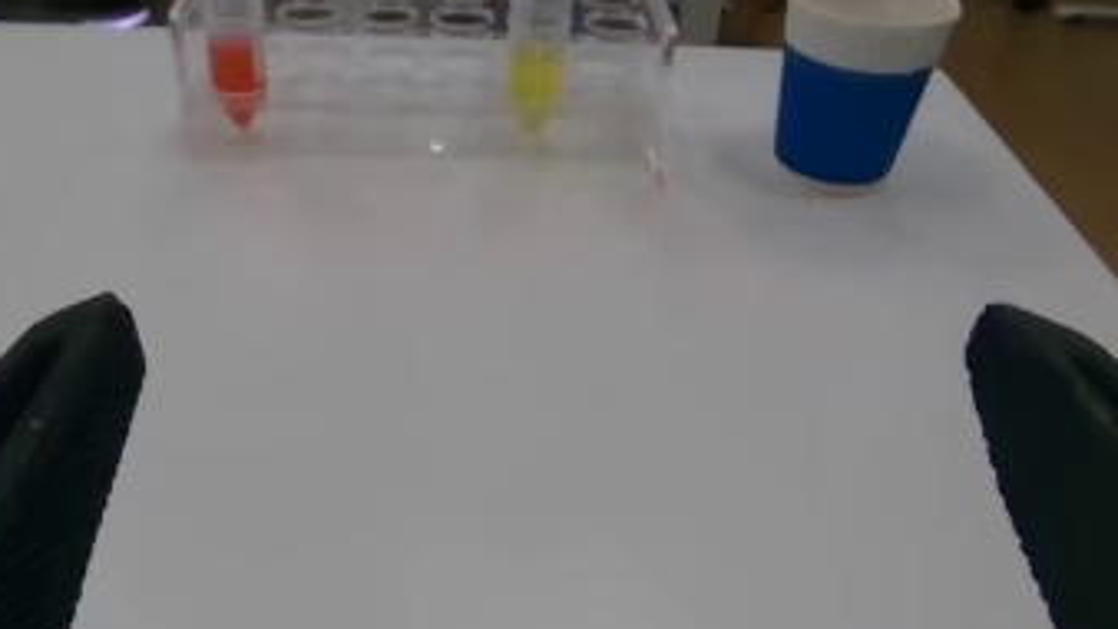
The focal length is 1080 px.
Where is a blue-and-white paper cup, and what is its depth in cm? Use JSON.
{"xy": [868, 18], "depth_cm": 51.3}
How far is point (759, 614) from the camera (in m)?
0.330
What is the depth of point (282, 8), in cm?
53.3
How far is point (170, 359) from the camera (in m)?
0.419
